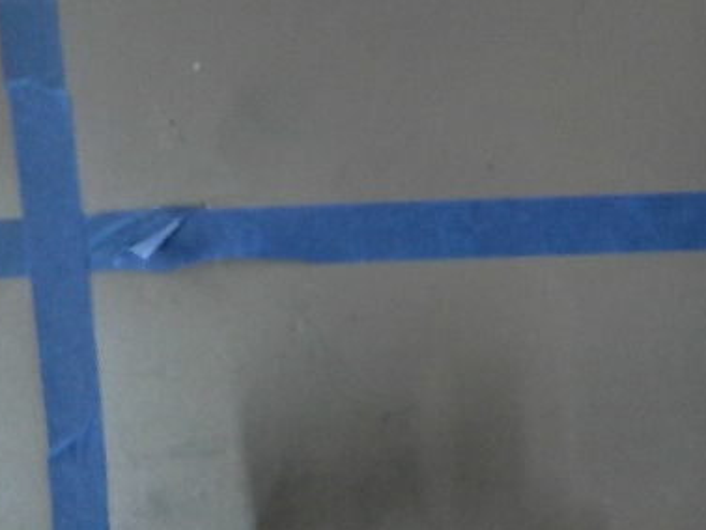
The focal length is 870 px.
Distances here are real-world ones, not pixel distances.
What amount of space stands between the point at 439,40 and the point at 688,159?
0.151ft

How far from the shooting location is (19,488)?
0.15m

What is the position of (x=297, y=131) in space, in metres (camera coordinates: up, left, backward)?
(0.022, 0.009, -0.146)

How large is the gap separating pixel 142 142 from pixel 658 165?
0.282 ft

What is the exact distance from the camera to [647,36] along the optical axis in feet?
0.47

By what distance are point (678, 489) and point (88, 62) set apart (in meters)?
0.12

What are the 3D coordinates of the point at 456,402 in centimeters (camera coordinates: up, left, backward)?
(-2.4, -1.8, -15.0)

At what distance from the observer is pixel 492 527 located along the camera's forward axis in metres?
0.15

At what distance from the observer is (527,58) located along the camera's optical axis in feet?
0.47

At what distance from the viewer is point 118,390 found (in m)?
0.15

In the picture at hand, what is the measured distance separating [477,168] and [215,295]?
49mm

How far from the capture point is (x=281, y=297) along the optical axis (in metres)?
0.15

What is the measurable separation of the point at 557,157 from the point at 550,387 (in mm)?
40

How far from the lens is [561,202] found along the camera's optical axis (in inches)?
5.74

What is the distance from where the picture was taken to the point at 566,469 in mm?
151

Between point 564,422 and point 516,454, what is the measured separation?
10mm

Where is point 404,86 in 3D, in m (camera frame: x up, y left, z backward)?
(0.029, -0.009, -0.145)

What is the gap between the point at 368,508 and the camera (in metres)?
0.15
